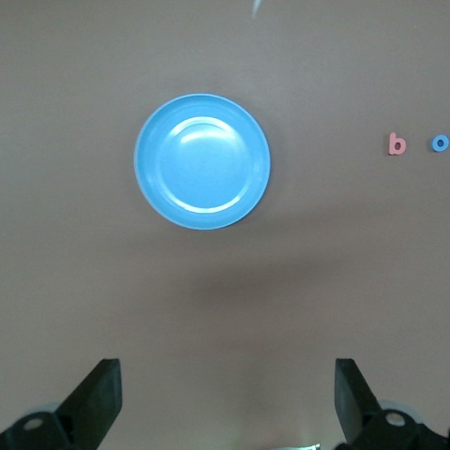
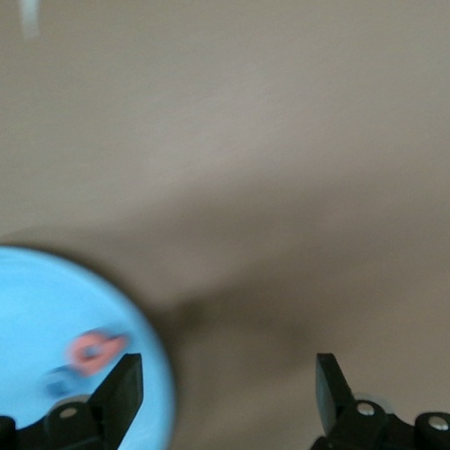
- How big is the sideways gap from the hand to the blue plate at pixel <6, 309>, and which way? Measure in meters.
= 0.143 to the left
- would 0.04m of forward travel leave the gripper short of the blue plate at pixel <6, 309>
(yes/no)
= Yes.
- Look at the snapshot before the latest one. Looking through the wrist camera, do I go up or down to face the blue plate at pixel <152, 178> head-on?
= up
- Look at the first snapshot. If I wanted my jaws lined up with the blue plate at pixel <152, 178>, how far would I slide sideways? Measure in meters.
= 0.140 to the left
